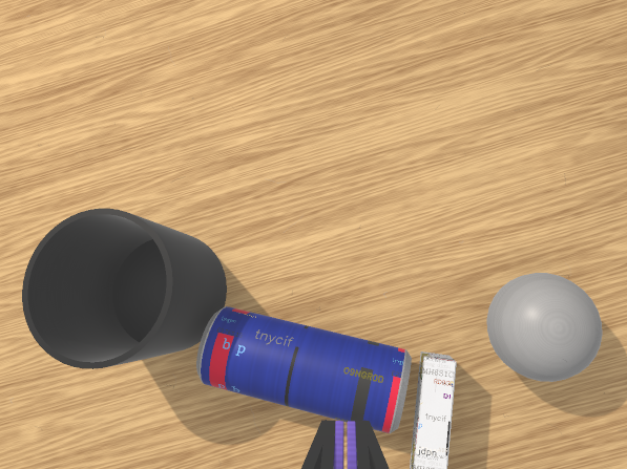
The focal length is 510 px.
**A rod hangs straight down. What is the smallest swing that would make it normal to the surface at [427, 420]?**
0°

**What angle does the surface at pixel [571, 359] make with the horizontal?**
36°

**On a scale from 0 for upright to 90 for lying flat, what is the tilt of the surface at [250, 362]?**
87°

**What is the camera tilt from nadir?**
12°

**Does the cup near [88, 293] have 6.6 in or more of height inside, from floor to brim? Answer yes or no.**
No

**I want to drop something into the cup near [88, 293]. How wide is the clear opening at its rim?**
3.3 in

